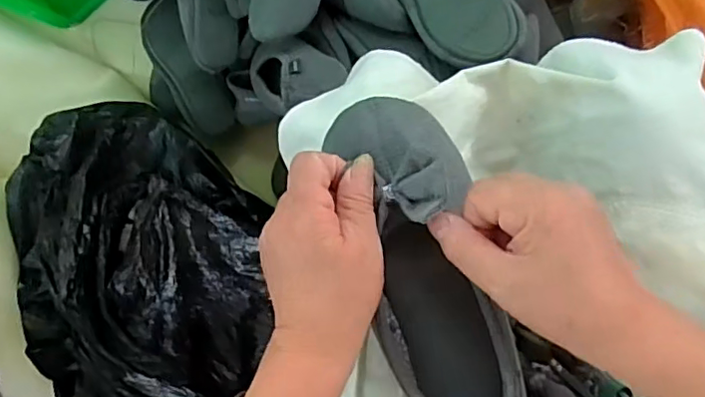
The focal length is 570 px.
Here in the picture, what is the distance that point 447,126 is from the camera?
0.42 m

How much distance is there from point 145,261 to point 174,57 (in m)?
0.35

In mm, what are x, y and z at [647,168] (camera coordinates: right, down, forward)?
(196, -21, 379)

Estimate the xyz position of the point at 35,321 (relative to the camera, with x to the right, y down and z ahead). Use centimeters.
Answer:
(-40.1, 15.3, 72.8)

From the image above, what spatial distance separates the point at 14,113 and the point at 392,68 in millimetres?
672

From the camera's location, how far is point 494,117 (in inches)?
17.77

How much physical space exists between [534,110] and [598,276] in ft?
0.60

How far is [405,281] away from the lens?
0.39 meters

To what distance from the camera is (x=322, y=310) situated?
311mm

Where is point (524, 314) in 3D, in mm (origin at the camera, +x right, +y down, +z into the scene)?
(89, 59, 303)

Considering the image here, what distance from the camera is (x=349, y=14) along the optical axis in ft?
2.17

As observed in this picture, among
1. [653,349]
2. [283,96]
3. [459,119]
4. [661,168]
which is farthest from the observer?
[283,96]

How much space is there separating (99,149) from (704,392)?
2.132ft

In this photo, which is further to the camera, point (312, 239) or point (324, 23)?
point (324, 23)

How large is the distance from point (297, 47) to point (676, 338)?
1.655ft

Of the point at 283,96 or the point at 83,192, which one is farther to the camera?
the point at 83,192

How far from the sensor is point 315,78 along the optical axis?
22.42 inches

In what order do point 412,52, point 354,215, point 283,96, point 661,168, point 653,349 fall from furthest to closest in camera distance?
point 412,52 → point 283,96 → point 661,168 → point 354,215 → point 653,349

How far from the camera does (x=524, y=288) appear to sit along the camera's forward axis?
0.986ft

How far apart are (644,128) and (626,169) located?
30 mm

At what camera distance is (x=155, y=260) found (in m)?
0.61

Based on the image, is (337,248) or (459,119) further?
(459,119)

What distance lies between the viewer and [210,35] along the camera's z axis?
72.0 centimetres
